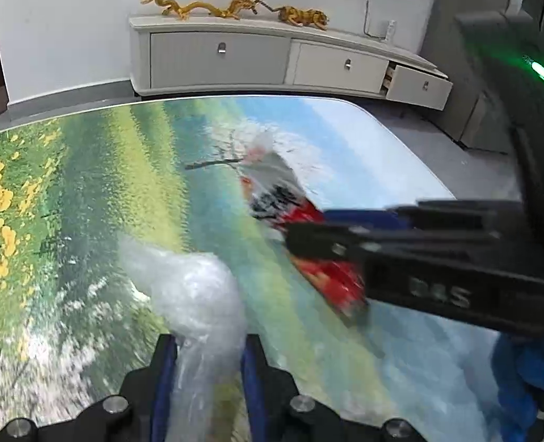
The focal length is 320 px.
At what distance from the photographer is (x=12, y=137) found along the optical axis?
232 mm

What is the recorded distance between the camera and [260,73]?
4.179 ft

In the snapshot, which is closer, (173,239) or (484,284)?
(484,284)

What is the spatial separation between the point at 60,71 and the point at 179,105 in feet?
4.211

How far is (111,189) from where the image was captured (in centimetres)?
20.2

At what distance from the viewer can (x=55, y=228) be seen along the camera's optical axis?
168 millimetres

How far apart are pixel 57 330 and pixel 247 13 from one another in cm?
149.3

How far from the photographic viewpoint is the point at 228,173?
238 millimetres

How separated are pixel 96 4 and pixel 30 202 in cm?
132.8

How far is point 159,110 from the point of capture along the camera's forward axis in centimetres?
29.4

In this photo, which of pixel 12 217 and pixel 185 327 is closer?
pixel 185 327

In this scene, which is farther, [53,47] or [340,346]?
[53,47]

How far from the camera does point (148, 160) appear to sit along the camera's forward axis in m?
0.232

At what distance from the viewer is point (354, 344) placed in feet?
0.517

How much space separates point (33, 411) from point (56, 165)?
188mm

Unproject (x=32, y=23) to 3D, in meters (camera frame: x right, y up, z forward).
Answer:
(-0.929, 0.893, 0.883)

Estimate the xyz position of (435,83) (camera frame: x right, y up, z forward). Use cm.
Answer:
(101.7, 83.7, 164.2)
